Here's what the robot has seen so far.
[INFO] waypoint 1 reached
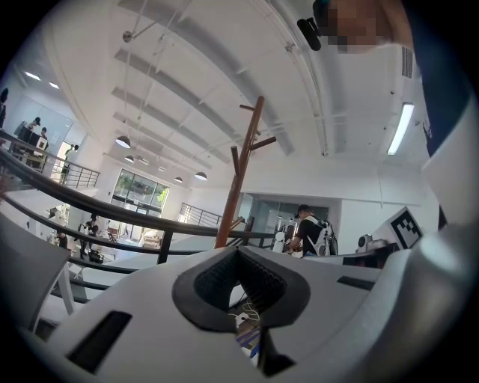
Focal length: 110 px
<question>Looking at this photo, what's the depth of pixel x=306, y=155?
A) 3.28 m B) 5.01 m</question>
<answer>A) 3.28 m</answer>
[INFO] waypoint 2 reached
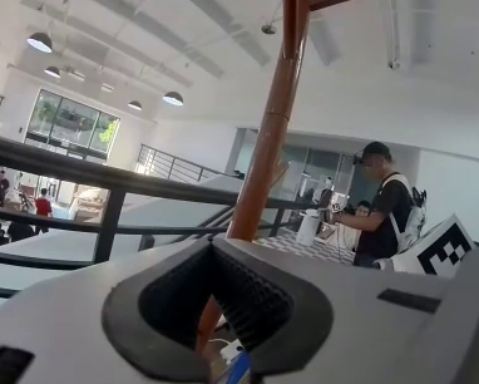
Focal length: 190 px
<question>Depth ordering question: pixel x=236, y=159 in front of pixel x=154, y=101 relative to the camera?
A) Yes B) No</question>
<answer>A) Yes</answer>
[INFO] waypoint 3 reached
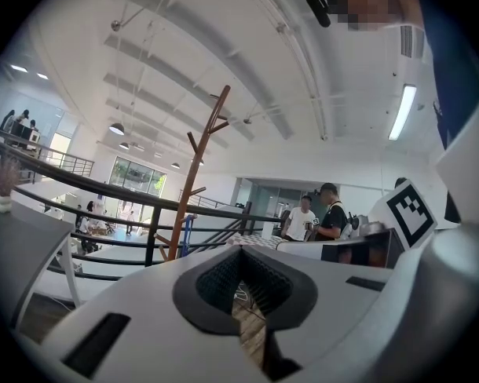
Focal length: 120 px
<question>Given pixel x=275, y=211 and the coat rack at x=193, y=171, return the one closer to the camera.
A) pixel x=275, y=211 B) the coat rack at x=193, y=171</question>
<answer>B) the coat rack at x=193, y=171</answer>
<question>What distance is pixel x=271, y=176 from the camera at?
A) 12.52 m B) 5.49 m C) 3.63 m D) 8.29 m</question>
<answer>C) 3.63 m</answer>
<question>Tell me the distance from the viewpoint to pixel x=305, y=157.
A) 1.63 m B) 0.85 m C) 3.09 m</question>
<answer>C) 3.09 m</answer>
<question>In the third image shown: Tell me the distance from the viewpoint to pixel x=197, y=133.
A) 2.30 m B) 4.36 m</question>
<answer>B) 4.36 m</answer>
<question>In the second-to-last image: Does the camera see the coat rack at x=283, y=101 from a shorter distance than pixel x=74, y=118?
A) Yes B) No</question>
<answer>A) Yes</answer>
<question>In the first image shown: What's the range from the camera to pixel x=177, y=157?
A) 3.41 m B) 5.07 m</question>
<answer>B) 5.07 m</answer>
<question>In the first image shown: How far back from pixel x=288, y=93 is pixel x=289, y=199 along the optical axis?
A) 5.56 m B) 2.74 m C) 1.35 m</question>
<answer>B) 2.74 m</answer>
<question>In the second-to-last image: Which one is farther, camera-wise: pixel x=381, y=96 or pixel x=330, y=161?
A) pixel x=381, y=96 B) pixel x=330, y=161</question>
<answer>B) pixel x=330, y=161</answer>
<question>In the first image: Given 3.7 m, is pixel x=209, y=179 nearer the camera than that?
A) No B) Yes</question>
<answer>A) No</answer>
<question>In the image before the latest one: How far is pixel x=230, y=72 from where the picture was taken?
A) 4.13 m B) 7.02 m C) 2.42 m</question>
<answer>A) 4.13 m</answer>
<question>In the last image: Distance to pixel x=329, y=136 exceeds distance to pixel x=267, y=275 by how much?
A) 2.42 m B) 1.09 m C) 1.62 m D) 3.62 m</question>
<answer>A) 2.42 m</answer>
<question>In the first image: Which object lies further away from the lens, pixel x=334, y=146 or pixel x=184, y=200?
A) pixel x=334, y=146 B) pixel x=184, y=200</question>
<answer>B) pixel x=184, y=200</answer>
